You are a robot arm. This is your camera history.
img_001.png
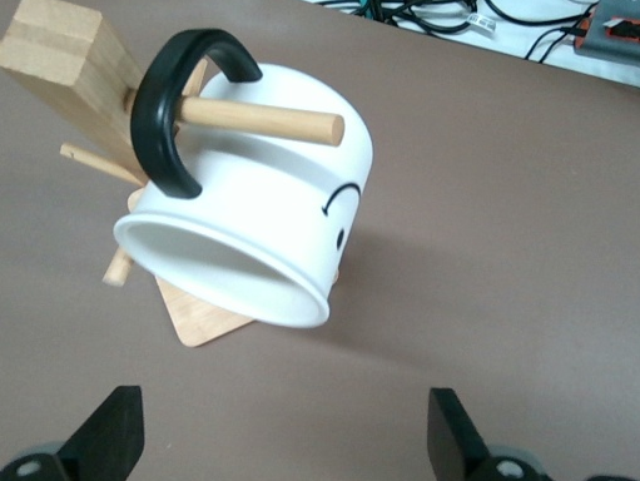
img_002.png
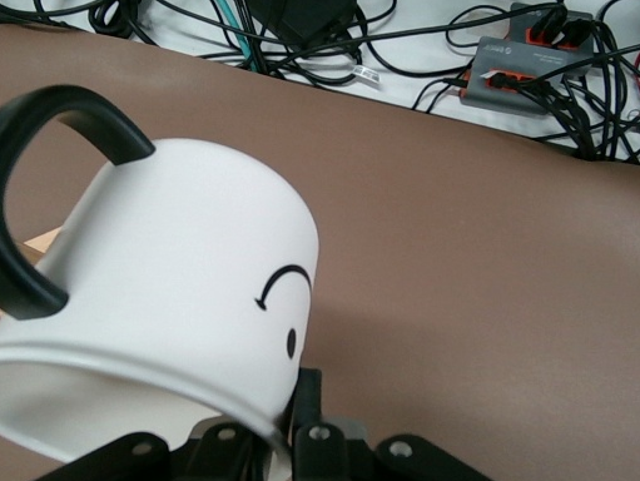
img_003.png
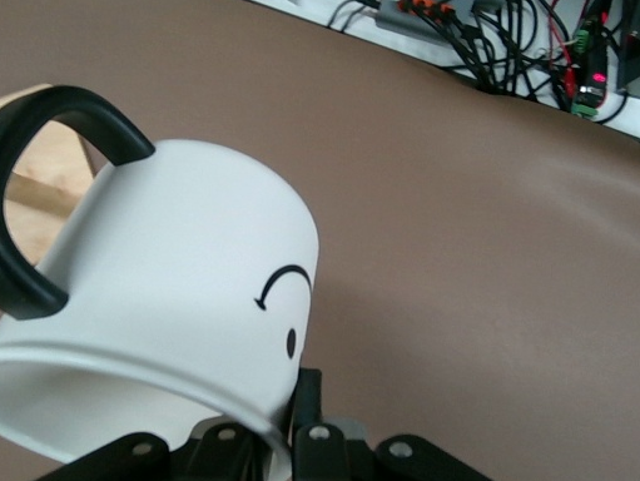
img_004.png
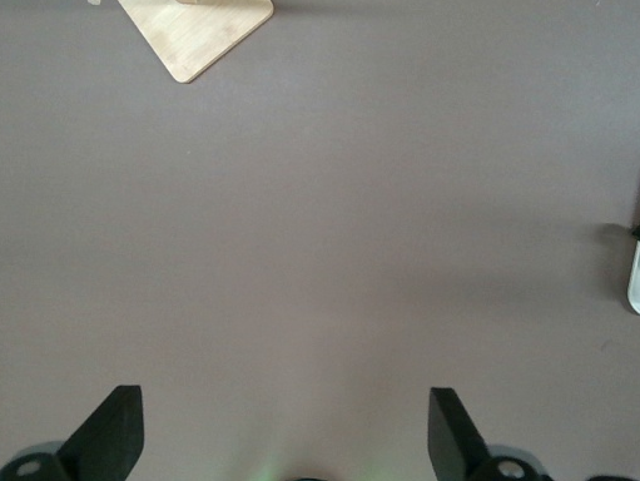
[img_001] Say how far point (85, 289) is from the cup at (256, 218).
Roughly 13.8 inches in a straight line.

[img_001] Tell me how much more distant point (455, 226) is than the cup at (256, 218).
It's 11.7 inches deeper.

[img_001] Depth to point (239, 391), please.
The camera is 17.7 inches from point (239, 391).

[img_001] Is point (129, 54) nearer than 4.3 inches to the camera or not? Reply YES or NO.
NO

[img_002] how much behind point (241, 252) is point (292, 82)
Roughly 15.0 inches farther from the camera.

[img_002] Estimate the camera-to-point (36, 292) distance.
4.2 inches.

